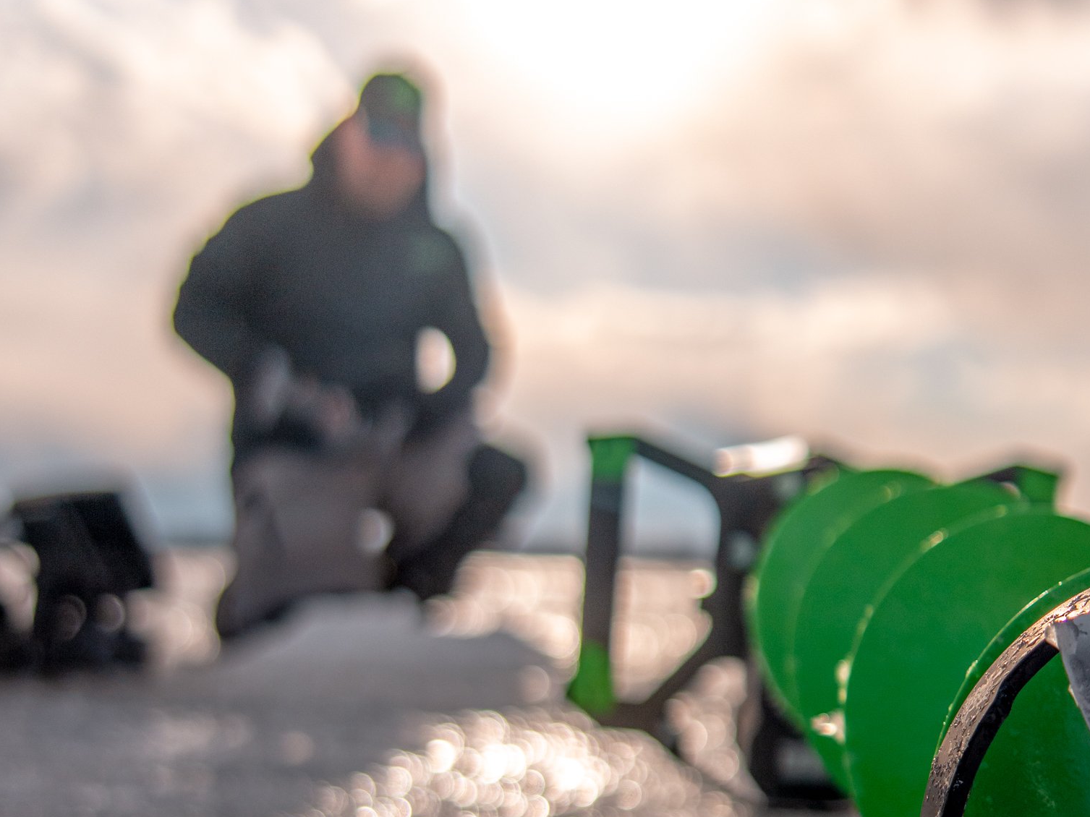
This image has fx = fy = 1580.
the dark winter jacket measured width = 2.0 feet.
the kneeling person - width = 1.9 feet.
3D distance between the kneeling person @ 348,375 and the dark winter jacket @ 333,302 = 0.5 feet.
